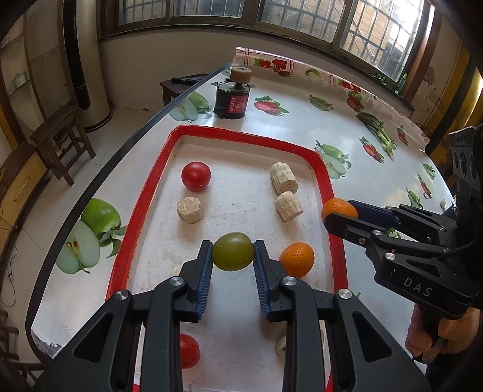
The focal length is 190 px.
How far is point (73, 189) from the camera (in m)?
0.993
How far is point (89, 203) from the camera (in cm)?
15.6
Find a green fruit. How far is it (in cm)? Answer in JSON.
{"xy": [232, 251], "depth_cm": 10.9}
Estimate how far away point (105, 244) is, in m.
0.154
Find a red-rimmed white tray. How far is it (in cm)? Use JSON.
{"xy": [145, 193], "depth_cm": 16.9}
